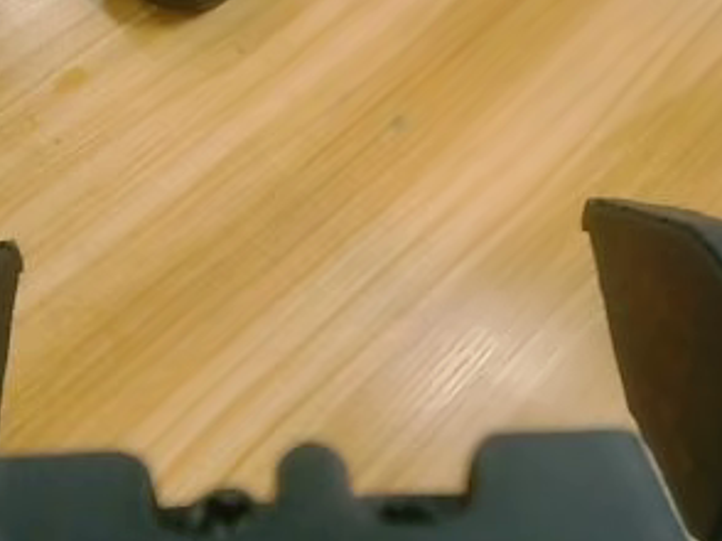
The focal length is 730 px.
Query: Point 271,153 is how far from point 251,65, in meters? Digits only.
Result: 0.055
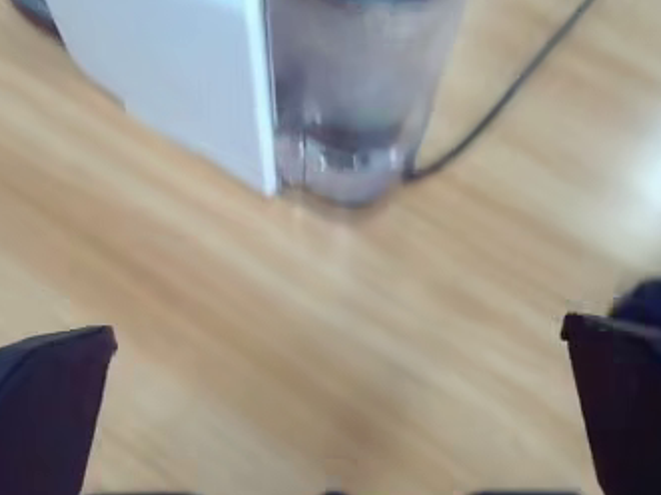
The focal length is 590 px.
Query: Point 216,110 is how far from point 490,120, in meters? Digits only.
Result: 0.199
